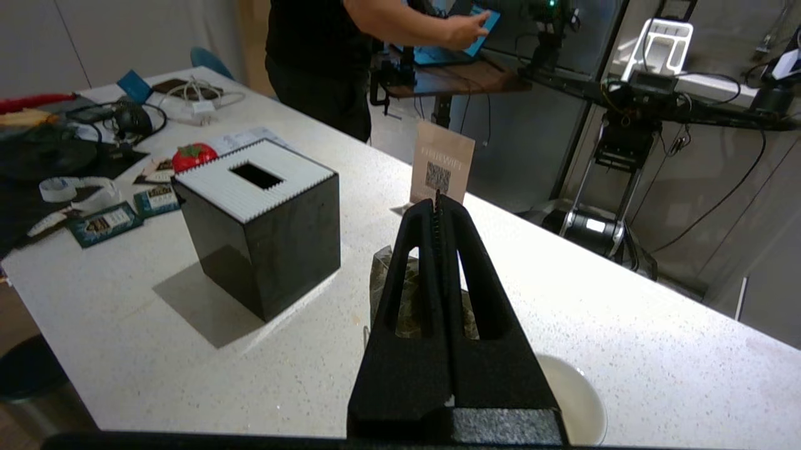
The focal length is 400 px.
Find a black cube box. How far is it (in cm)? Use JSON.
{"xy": [260, 195], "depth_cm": 43.8}
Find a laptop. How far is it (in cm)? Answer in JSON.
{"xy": [443, 60], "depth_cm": 148.3}
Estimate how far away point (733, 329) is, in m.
0.521
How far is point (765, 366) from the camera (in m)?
0.477
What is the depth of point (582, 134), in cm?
154.2
